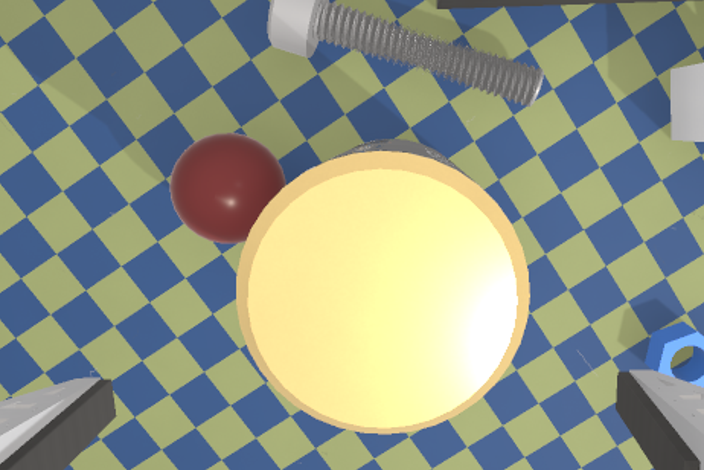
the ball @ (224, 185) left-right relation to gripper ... left
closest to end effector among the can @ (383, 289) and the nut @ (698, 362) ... can
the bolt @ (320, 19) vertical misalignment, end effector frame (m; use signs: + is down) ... -0.079
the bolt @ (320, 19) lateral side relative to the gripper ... left
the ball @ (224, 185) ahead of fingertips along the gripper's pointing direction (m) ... 0.111
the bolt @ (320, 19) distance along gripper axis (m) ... 0.135
